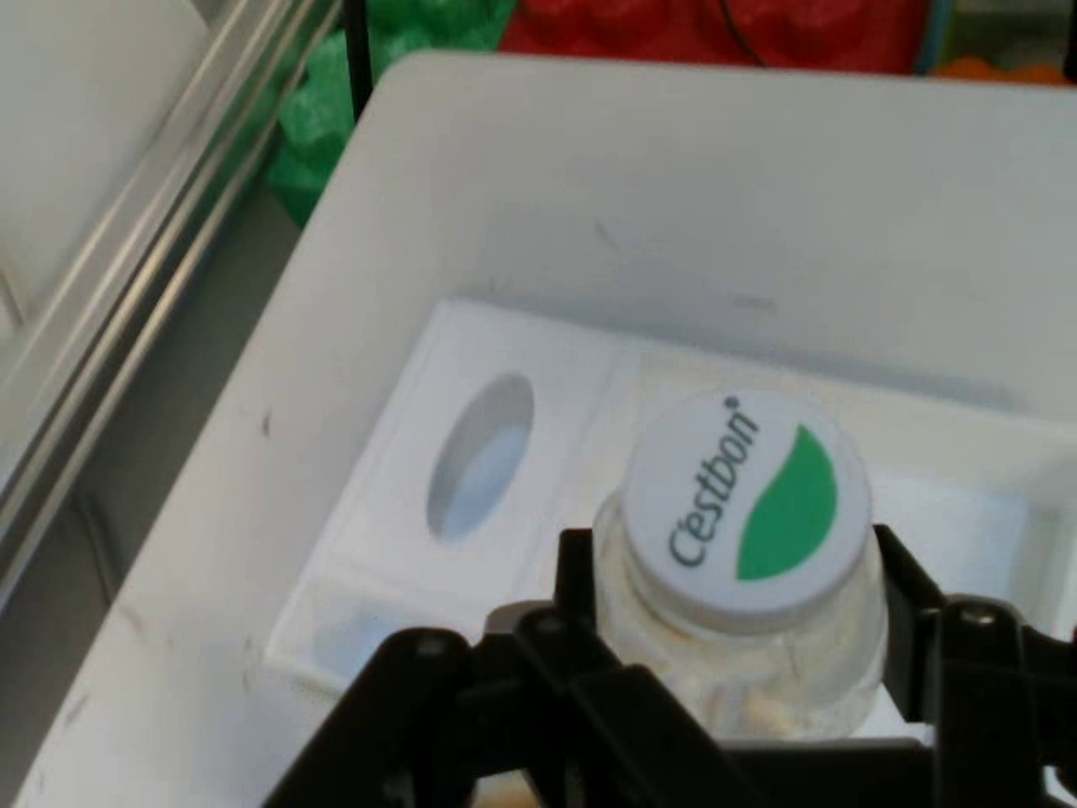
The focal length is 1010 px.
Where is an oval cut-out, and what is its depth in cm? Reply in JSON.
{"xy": [482, 455], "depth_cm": 54.5}
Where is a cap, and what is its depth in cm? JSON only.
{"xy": [749, 507], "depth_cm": 14.6}
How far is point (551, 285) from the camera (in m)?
0.60
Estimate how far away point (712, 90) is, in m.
0.64
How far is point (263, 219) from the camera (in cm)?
88.3
